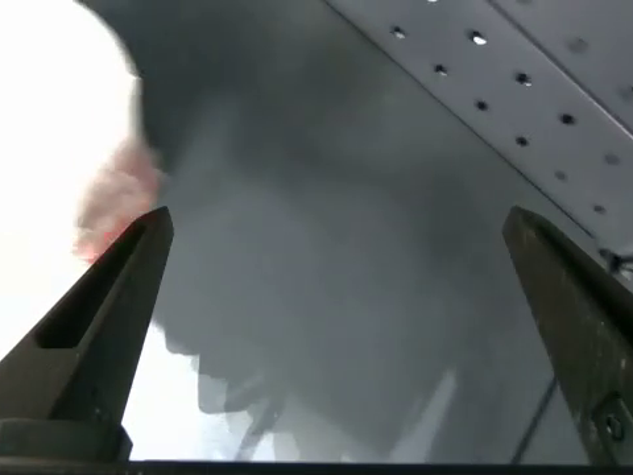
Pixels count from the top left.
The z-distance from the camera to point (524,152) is 8.3 inches.
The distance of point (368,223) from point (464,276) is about 2.1 inches.
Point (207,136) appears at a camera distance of 7.0 inches.
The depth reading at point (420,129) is 8.2 inches.
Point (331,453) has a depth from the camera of 6.8 inches.
